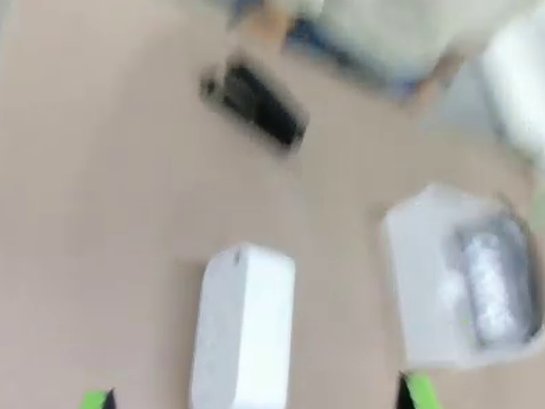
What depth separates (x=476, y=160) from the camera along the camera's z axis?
87.1 cm

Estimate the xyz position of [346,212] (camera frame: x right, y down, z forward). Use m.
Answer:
(0.087, 0.008, 0.585)

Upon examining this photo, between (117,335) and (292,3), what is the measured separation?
0.535 metres

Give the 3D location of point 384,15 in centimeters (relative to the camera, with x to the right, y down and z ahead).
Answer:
(17.4, -28.6, 72.3)

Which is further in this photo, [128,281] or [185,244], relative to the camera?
[185,244]

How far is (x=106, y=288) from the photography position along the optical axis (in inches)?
14.85

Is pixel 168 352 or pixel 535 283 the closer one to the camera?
pixel 168 352

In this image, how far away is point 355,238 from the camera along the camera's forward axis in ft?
1.897

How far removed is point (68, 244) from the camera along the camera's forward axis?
0.370 meters

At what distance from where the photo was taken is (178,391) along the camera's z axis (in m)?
0.384

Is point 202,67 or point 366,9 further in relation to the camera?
point 366,9

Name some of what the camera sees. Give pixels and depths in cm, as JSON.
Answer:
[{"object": "pouch", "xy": [494, 278], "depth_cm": 69.8}]

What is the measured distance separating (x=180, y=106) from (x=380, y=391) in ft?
1.213

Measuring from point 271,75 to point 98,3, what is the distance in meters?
0.220

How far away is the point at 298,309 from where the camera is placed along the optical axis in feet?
1.609

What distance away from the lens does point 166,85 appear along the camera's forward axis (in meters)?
0.486

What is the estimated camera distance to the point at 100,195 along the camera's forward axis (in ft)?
1.318

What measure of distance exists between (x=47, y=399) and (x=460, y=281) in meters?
0.576
